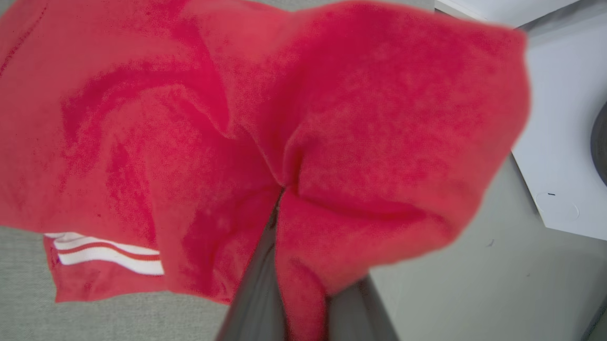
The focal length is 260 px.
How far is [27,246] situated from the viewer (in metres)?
0.133

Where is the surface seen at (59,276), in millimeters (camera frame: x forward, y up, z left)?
(138, -60, 138)

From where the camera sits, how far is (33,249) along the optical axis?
0.439 ft

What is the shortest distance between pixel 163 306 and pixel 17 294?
3.09 inches

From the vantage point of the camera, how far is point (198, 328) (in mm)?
170

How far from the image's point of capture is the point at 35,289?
0.446 ft

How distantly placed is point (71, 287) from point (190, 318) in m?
0.071

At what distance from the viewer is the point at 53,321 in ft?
0.462

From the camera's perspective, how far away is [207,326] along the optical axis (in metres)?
0.172

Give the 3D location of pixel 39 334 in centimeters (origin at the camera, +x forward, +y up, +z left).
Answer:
(13.9, -9.7, 15.5)

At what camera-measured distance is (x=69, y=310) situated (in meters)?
0.143

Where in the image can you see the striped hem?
(109, 252)

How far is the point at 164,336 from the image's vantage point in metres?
0.164

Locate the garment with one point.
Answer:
[366,124]
